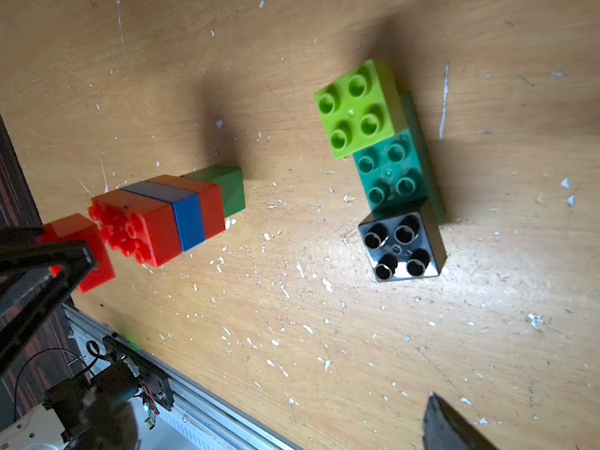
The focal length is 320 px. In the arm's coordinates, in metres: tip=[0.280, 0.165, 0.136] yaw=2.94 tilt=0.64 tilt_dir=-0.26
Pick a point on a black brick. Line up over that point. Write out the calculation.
Black brick: pixel (400, 247)
Where the gripper would land: (381, 281)
Gap right in the picture ~ 0.007 m
Gap up in the picture ~ 0.018 m
Picture right, in the arm's axes = (cos(yaw), sin(yaw)) = (cos(2.94), sin(2.94)) = (-0.980, 0.200)
Picture up, in the arm's axes = (-sin(yaw), cos(yaw)) = (-0.200, -0.980)
Move = gap right * picture right + gap up * picture up = 0.007 * (-0.980, 0.200) + 0.018 * (-0.200, -0.980) = (-0.010, -0.016) m
Target = tip + move = (0.280, 0.165) + (-0.010, -0.016) = (0.270, 0.149) m
Distance to move = sqrt((-0.010)**2 + (-0.016)**2) = 0.019 m
Lined up already (within 0.02 m)? 0.019 < 0.02, so yes
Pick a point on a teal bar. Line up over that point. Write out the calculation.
Teal bar: pixel (398, 170)
Where the gripper would land: (381, 281)
Gap right in the picture ~ -0.006 m (measured in the arm's xy plane; from this camera angle, the point appears right of the landing spot)
Gap up in the picture ~ 0.048 m
Picture right, in the arm's axes = (cos(yaw), sin(yaw)) = (cos(2.94), sin(2.94)) = (-0.980, 0.200)
Picture up, in the arm's axes = (-sin(yaw), cos(yaw)) = (-0.200, -0.980)
Move = gap right * picture right + gap up * picture up = -0.006 * (-0.980, 0.200) + 0.048 * (-0.200, -0.980) = (-0.004, -0.048) m
Target = tip + move = (0.280, 0.165) + (-0.004, -0.048) = (0.276, 0.117) m
Distance to move = sqrt((-0.004)**2 + (-0.048)**2) = 0.048 m
Lined up already (within 0.02 m)? 0.048 >= 0.02, so no
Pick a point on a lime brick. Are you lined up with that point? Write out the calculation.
Lime brick: pixel (357, 106)
Where the gripper would land: (381, 281)
Gap right in the picture ~ -0.021 m
Gap up in the picture ~ 0.075 m
Picture right, in the arm's axes = (cos(yaw), sin(yaw)) = (cos(2.94), sin(2.94)) = (-0.980, 0.200)
Picture up, in the arm's axes = (-sin(yaw), cos(yaw)) = (-0.200, -0.980)
Move = gap right * picture right + gap up * picture up = -0.021 * (-0.980, 0.200) + 0.075 * (-0.200, -0.980) = (0.006, -0.078) m
Target = tip + move = (0.280, 0.165) + (0.006, -0.078) = (0.286, 0.087) m
Distance to move = sqrt(0.006**2 + (-0.078)**2) = 0.078 m
Lined up (within 0.02 m)? 0.078 >= 0.02, so no
